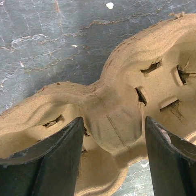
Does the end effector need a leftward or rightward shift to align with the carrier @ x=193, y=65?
right
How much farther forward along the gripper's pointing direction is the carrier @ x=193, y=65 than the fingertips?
4.0 centimetres
